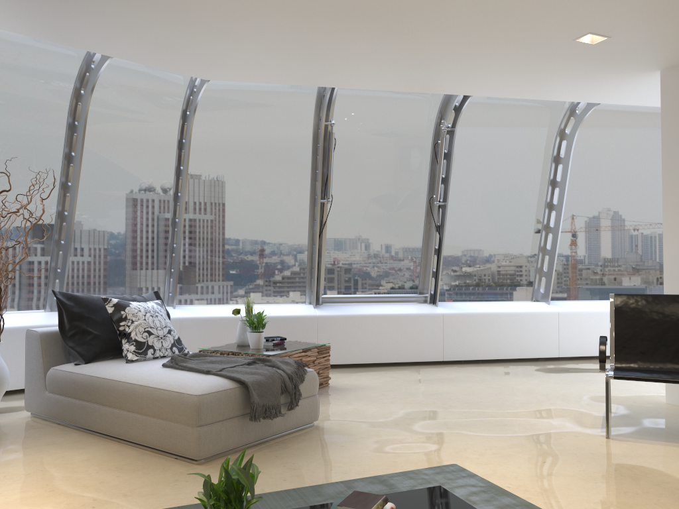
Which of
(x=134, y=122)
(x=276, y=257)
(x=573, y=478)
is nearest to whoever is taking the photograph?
(x=573, y=478)

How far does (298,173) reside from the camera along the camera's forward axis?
6.90 m

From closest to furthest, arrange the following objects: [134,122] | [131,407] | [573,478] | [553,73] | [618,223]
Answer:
[573,478], [131,407], [553,73], [134,122], [618,223]

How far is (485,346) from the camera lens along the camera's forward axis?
722cm

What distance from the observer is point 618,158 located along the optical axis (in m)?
7.62

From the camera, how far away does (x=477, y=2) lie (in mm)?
3859

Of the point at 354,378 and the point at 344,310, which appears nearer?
the point at 354,378

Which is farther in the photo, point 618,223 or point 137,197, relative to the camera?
point 618,223

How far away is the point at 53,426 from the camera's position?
4.33 metres

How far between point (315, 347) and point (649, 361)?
2867 millimetres

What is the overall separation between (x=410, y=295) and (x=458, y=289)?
0.72 m

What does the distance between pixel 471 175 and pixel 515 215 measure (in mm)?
828

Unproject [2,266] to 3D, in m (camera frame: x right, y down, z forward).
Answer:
(-2.69, 0.09, 4.70)

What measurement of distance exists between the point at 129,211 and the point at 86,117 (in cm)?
118

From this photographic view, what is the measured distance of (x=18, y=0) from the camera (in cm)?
382

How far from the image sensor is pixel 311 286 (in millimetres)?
7200

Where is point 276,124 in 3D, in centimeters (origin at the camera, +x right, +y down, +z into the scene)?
(-72, -148, 669)

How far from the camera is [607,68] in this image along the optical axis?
16.8ft

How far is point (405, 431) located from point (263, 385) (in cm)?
111

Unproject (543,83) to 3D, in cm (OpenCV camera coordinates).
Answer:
(192, -160, 553)

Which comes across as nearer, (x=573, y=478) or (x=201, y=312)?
(x=573, y=478)

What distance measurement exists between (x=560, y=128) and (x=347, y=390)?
4.24 m

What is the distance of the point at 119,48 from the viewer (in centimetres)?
464
